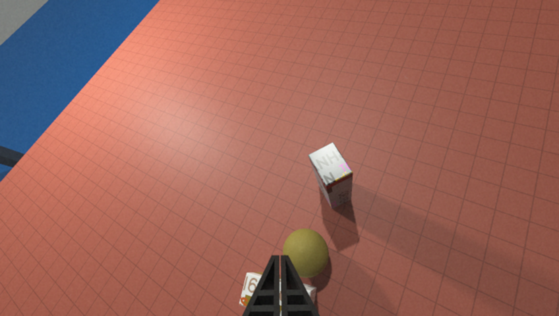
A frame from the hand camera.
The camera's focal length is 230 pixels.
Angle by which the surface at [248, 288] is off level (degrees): 0
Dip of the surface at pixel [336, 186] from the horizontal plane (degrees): 90
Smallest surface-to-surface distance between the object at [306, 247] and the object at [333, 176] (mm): 33
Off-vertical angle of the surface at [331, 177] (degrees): 88
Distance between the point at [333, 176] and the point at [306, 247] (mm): 76
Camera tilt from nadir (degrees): 29
